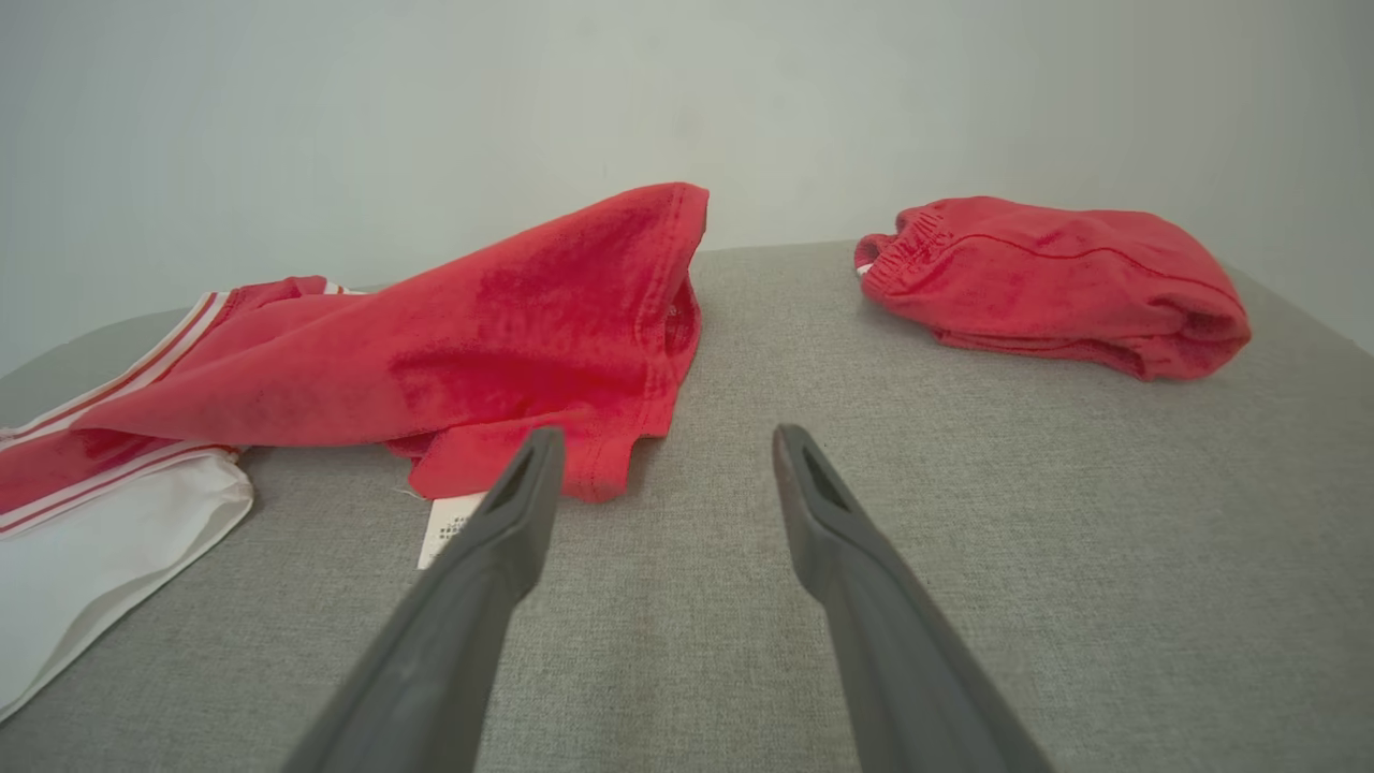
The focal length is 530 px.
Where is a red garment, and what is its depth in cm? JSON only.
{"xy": [1090, 286], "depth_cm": 22.3}
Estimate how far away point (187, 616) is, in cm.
19.6
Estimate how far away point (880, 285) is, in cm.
26.3
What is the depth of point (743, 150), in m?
0.519
